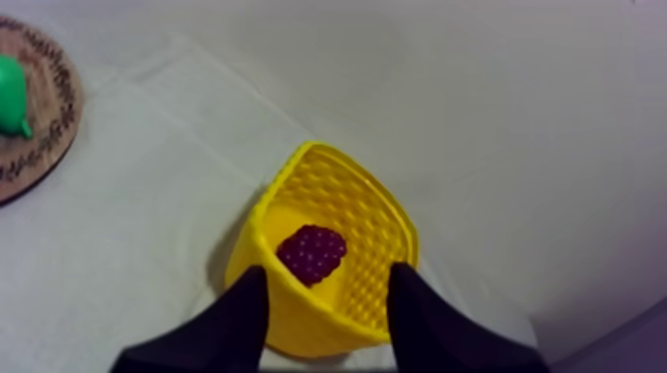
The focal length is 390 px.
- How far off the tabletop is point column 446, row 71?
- about 222 mm
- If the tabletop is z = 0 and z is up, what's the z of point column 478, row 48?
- about 285 mm
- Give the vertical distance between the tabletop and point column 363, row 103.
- about 91 mm
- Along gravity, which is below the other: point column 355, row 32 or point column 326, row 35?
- point column 326, row 35
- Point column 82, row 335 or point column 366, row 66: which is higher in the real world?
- point column 366, row 66
